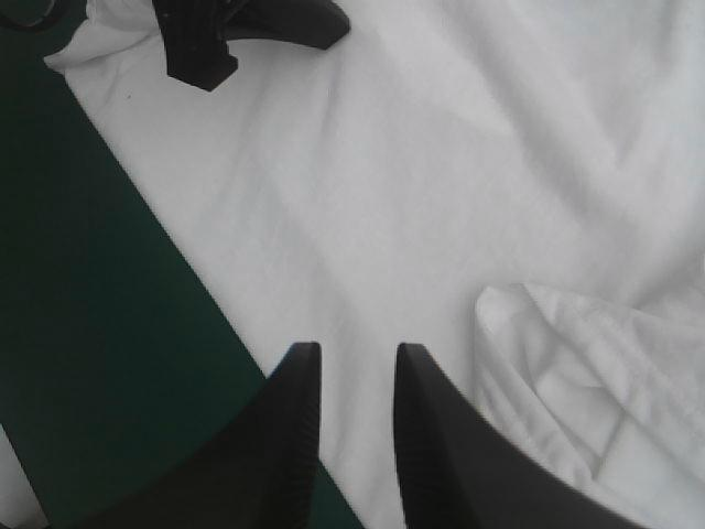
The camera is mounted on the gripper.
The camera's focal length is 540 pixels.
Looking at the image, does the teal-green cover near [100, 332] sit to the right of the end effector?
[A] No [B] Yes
[A]
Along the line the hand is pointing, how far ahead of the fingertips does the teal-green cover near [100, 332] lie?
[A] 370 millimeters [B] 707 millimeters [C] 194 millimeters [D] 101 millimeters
[C]
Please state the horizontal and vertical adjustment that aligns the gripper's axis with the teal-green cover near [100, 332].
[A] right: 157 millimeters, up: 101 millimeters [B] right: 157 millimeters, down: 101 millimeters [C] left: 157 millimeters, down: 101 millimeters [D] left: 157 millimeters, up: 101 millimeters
[C]
